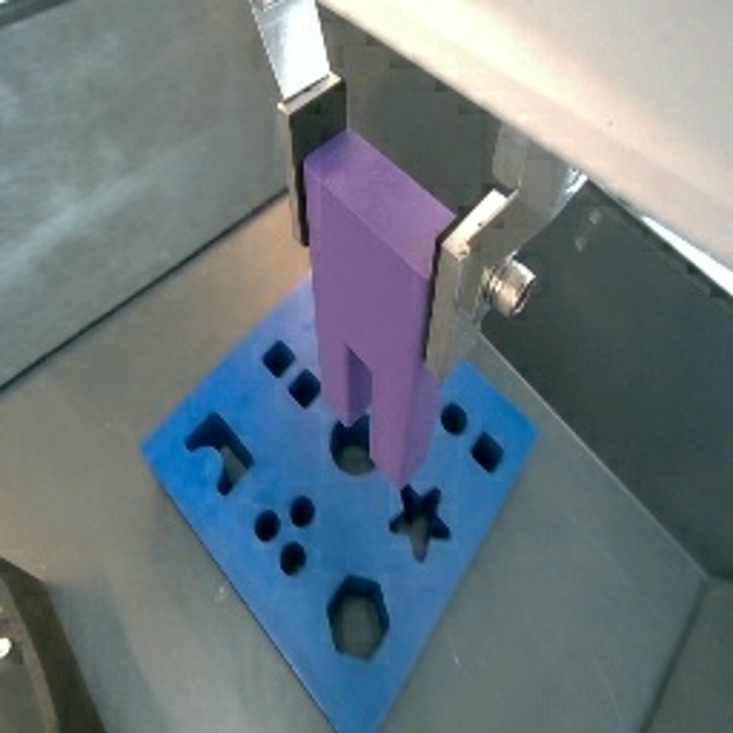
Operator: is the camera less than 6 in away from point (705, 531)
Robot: Nope
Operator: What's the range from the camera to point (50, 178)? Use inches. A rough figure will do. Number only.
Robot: 16
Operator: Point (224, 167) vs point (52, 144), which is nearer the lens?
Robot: point (52, 144)
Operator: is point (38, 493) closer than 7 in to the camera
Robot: Nope
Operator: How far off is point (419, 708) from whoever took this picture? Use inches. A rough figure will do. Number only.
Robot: 13
